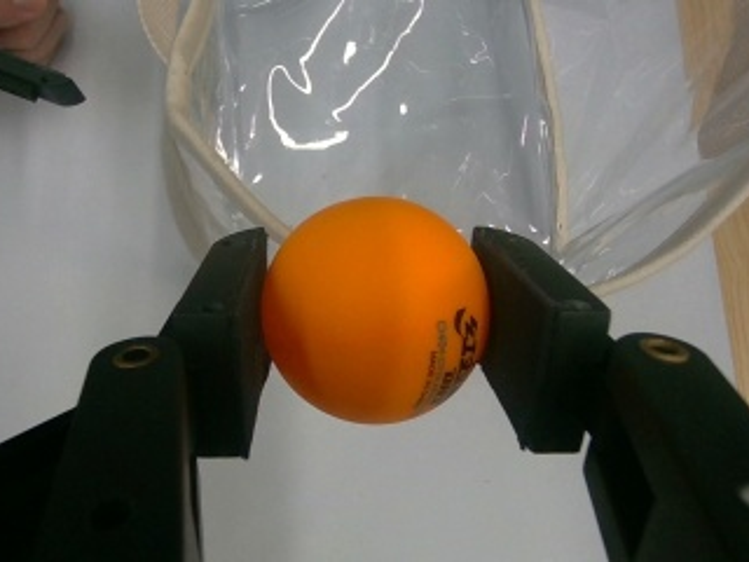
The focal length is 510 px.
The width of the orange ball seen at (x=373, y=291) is 0.04 metres.
